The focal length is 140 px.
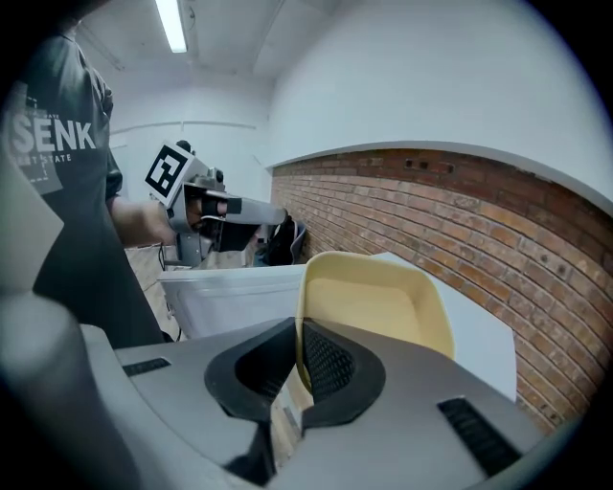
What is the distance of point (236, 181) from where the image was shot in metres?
2.247

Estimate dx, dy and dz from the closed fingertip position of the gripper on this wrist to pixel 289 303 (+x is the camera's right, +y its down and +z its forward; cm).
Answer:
(-2.3, 7.9, 20.8)

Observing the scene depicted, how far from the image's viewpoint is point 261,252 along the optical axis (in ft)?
5.150

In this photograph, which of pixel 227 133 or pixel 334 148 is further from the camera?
pixel 227 133

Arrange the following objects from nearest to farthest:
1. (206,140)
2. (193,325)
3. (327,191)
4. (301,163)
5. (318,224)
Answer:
1. (193,325)
2. (327,191)
3. (318,224)
4. (301,163)
5. (206,140)

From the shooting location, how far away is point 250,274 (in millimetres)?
253

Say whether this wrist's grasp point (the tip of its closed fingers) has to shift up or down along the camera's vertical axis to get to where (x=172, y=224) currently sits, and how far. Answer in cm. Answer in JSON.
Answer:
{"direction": "up", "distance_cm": 7.6}

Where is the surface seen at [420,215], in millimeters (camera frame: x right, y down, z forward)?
(519, -132, 536)

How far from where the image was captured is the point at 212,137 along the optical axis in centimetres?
181.6

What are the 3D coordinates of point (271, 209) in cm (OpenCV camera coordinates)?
(-3.9, -4.4, 17.2)

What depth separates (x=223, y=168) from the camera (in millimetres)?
2090

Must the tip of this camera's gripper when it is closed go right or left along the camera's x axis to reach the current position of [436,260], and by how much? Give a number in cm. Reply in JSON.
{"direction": "right", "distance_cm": 56.7}

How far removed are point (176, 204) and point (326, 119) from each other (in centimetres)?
111.3

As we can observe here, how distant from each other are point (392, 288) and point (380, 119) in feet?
2.445

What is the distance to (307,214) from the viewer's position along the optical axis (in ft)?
4.694

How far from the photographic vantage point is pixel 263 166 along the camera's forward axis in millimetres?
2283

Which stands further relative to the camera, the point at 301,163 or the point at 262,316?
the point at 301,163

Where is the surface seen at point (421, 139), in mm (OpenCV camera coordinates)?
(431, -386, 368)

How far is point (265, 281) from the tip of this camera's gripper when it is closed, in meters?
0.165

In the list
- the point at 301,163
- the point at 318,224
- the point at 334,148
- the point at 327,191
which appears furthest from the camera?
the point at 301,163

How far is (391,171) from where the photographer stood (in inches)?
24.88

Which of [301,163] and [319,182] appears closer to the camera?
[319,182]

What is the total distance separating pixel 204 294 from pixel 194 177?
0.198 metres

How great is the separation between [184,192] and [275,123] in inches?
92.66

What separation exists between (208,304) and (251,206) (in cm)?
21.6

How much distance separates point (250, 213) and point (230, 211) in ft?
0.076

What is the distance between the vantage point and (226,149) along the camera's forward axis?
1.993m
